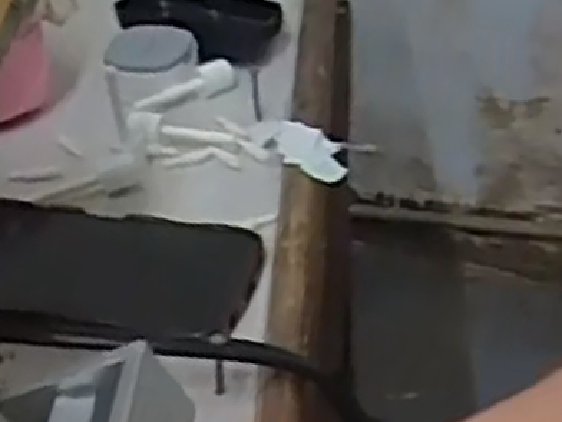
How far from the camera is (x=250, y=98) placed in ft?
2.218

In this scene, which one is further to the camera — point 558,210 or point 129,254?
point 558,210

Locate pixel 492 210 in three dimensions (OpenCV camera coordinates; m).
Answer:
(0.316, -0.001, 1.655)

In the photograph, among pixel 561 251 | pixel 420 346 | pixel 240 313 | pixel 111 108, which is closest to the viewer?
pixel 240 313

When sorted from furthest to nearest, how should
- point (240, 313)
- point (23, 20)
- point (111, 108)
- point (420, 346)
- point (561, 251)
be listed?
point (561, 251), point (420, 346), point (111, 108), point (240, 313), point (23, 20)

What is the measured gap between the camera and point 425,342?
1.472 m

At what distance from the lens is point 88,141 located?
0.625 meters

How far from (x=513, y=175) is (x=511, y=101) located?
0.116m

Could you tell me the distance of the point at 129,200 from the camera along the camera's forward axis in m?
0.617

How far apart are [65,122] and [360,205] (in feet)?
3.534

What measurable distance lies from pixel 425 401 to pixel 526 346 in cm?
17.2

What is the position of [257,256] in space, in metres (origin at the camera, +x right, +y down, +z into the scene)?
(-0.011, 0.022, 0.541)

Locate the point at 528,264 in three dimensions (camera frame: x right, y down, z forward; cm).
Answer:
(37.2, 8.1, 166.4)

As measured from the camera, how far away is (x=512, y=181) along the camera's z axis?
1.613m

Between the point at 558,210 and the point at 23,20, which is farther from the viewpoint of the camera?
the point at 558,210

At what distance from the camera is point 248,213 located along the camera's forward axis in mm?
603

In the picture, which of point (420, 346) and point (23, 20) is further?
point (420, 346)

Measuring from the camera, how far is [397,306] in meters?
1.460

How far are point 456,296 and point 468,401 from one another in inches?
6.93

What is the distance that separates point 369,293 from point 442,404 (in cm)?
20.5

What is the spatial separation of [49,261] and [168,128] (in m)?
0.126

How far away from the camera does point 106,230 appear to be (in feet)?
1.861

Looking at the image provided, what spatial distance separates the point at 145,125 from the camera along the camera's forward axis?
0.640m
